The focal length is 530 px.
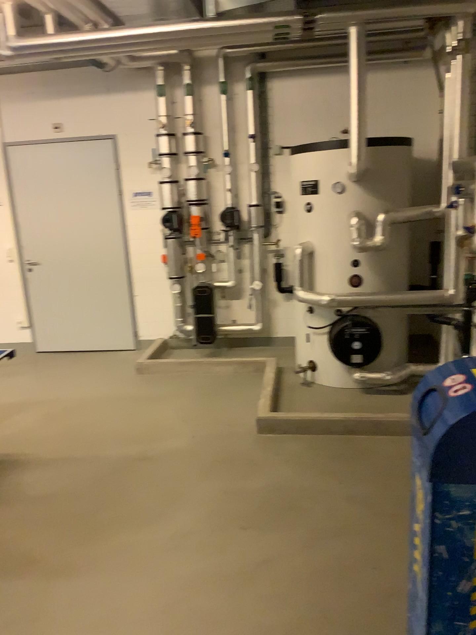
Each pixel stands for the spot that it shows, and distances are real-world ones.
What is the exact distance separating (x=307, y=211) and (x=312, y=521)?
94.8 inches

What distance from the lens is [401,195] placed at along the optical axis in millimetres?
4082

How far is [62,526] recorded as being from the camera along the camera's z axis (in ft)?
8.95

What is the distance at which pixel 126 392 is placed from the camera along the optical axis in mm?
4531

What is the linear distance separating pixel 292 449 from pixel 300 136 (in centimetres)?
231

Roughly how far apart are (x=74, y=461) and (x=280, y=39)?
3.21 metres

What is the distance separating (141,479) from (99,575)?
0.80 m

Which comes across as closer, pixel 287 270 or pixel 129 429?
pixel 129 429

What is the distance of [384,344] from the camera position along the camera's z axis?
4.33 meters

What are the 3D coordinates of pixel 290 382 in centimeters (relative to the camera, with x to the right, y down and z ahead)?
(45, 60, 446)

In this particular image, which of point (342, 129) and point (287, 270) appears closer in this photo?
point (342, 129)

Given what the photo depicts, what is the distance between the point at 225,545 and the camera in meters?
2.51

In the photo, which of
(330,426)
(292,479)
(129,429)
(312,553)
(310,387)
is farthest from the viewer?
(310,387)

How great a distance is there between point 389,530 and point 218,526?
837 mm

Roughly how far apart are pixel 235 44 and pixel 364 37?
36.4 inches

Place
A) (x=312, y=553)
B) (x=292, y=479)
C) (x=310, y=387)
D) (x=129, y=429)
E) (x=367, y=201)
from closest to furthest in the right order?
(x=312, y=553) → (x=292, y=479) → (x=129, y=429) → (x=367, y=201) → (x=310, y=387)

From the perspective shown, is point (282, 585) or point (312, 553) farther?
point (312, 553)

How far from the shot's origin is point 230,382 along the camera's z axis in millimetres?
4672

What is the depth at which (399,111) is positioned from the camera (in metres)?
4.20

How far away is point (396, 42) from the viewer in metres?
3.73

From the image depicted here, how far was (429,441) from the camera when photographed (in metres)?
1.55

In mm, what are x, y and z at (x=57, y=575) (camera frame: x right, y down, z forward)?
(-809, 1190, 2375)

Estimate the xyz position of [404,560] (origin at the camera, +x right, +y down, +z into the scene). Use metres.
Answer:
(0.74, 1.11, 2.34)
